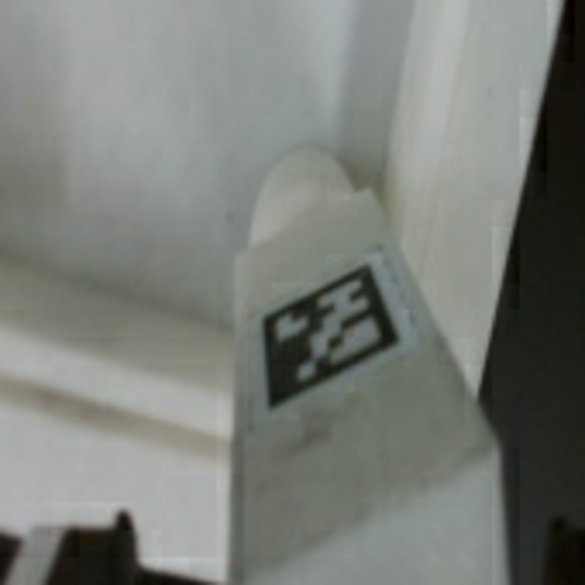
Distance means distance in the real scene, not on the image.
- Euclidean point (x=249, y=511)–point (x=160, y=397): 74 mm
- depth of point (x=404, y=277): 94 mm
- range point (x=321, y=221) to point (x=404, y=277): 28 mm
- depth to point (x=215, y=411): 141 mm
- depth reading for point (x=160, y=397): 140 mm
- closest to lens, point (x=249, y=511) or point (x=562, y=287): point (x=249, y=511)
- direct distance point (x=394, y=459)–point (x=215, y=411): 80 mm
